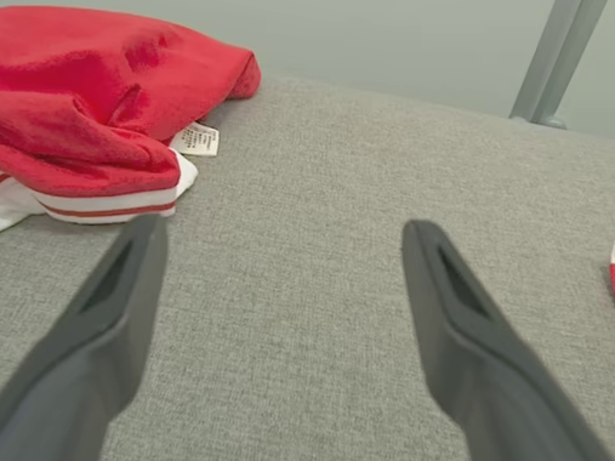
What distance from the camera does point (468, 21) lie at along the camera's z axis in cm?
71.7

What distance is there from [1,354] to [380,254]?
170mm

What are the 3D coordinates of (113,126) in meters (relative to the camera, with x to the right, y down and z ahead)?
(-0.094, -0.050, 0.279)

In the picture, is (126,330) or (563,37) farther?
(563,37)

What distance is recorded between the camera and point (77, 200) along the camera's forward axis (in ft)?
0.82

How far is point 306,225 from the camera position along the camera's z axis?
0.977 ft

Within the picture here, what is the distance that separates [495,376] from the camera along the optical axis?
0.242ft

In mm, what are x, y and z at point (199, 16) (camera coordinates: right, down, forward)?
(-136, -270, 727)

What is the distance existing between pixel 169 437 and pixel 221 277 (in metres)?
0.08

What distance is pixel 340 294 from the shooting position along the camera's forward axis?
0.26 meters

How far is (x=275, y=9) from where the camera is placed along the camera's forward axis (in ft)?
2.36

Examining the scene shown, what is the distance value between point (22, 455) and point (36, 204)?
0.755ft

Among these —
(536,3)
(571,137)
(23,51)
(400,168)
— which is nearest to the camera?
(23,51)

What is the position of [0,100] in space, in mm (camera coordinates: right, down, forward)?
(-128, -55, 237)

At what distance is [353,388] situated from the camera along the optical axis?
0.23m

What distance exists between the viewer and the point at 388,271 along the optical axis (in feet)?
0.92

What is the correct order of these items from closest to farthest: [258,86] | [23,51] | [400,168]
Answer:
[23,51] < [400,168] < [258,86]

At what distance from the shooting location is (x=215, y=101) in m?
0.34

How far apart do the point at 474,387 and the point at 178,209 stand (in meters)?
0.23

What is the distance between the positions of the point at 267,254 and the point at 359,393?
0.261 ft

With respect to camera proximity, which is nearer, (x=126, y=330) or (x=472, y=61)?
(x=126, y=330)

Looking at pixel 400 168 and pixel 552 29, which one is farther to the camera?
pixel 552 29

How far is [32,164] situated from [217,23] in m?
0.54
